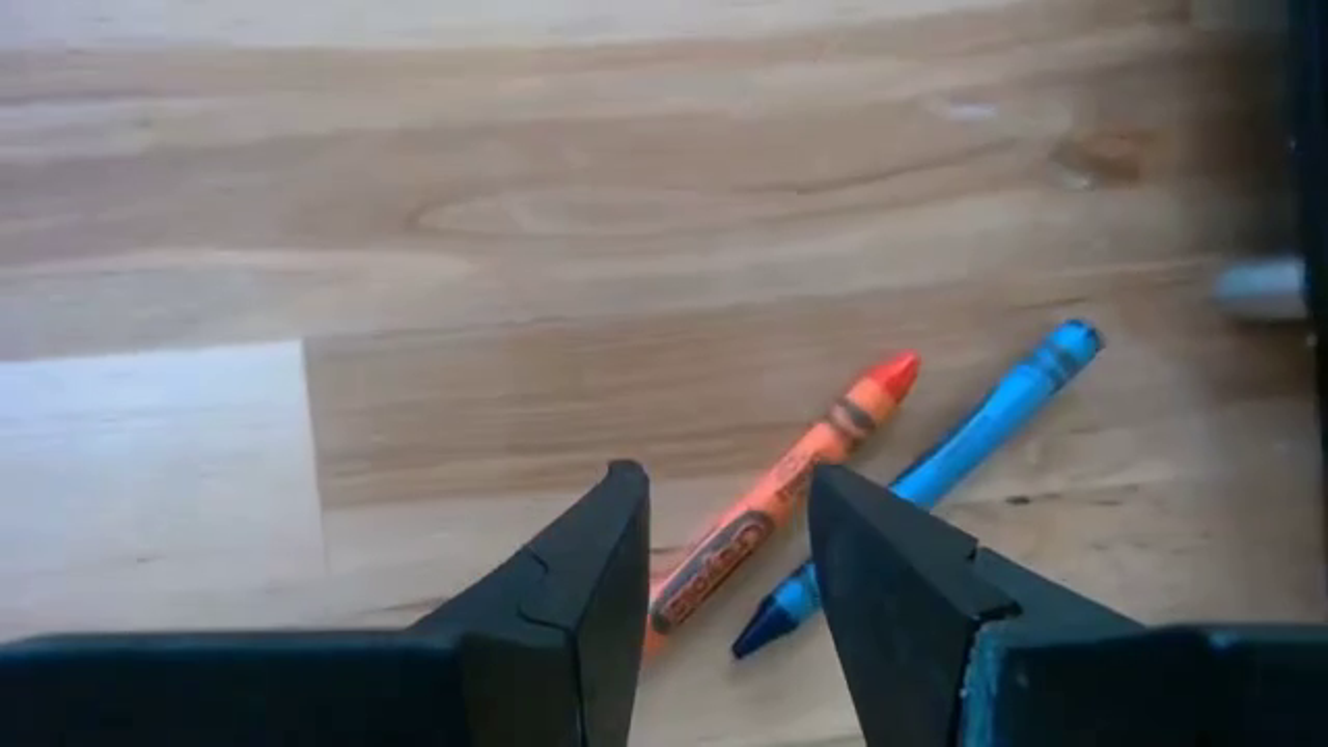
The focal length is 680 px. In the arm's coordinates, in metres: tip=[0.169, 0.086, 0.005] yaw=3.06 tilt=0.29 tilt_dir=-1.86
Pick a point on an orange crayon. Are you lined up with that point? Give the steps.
Orange crayon: pixel (779, 505)
Where the gripper would land: (724, 461)
Error right in the image ≈ 0.010 m
Error up in the image ≈ -0.007 m
Image right, in the arm's axes = (cos(yaw), sin(yaw)) = (cos(3.06), sin(3.06)) = (-0.997, 0.082)
Image up, in the arm's axes = (-sin(yaw), cos(yaw)) = (-0.082, -0.997)
Move = error right * image right + error up * image up = 0.010 * (-0.997, 0.082) + (-0.007) * (-0.082, -0.997) = (-0.009, 0.008) m
Goal = tip + move = (0.169, 0.086) + (-0.009, 0.008) = (0.160, 0.094) m
Length of the move = sqrt((-0.009)^2 + 0.008^2) = 0.012 m
Lined up (within 0.02 m)? 0.012 < 0.02, so yes
